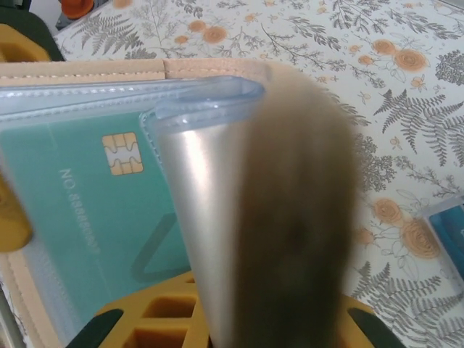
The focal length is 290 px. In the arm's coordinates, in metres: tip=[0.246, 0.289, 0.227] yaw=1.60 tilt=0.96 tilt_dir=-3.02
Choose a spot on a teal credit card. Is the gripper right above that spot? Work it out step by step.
Teal credit card: pixel (87, 202)
Spot straight below the gripper: (262, 310)
Offset right in the picture ≈ -0.042 m
Offset up in the picture ≈ 0.019 m
Picture right, in the arm's axes = (cos(yaw), sin(yaw)) = (cos(1.60), sin(1.60)) = (-0.029, 1.000)
Picture up, in the arm's axes = (-sin(yaw), cos(yaw)) = (-1.000, -0.029)
Move = offset right · picture right + offset up · picture up = -0.042 · (-0.029, 1.000) + 0.019 · (-1.000, -0.029) = (-0.018, -0.043) m
Target = tip + move = (0.246, 0.289) + (-0.018, -0.043) = (0.228, 0.246) m
Distance to move = √((-0.018)² + (-0.043)²) = 0.047 m
Lined up (within 0.02 m)? 0.047 ≥ 0.02, so no
